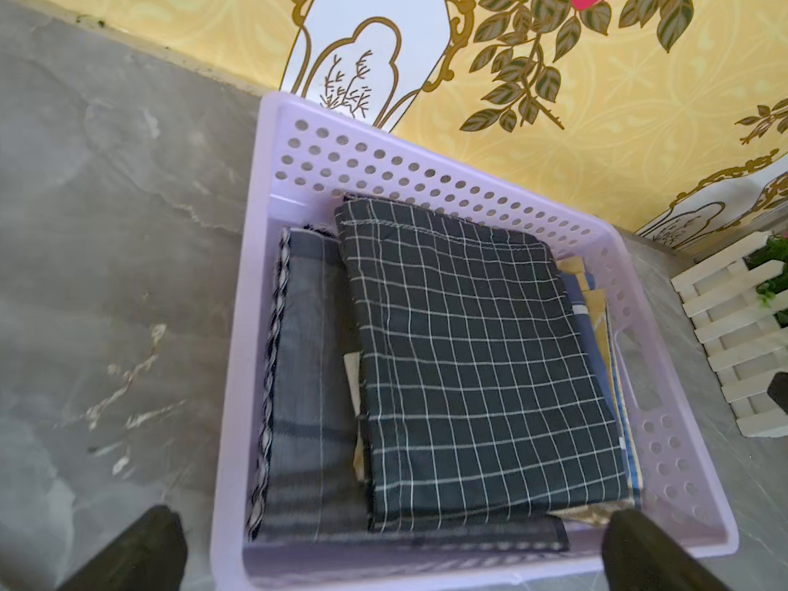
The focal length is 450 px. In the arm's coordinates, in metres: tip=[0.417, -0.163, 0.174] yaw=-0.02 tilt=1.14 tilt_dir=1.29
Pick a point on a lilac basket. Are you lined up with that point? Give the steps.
Lilac basket: at (324, 156)
Where the gripper would land if lowered straight down: (218, 574)
Error right in the picture ≈ 0.013 m
Error up in the picture ≈ 0.236 m
Picture right, in the arm's axes = (cos(yaw), sin(yaw)) = (cos(-0.02), sin(-0.02)) = (1.000, -0.020)
Picture up, in the arm's axes = (-sin(yaw), cos(yaw)) = (0.020, 1.000)
Move = error right × picture right + error up × picture up = 0.013 × (1.000, -0.020) + 0.236 × (0.020, 1.000) = (0.018, 0.236) m
New position = tip + move = (0.417, -0.163) + (0.018, 0.236) = (0.435, 0.073) m
Distance to move = √(0.018² + 0.236²) = 0.237 m
Lined up (within 0.02 m)? 0.237 ≥ 0.02, so no
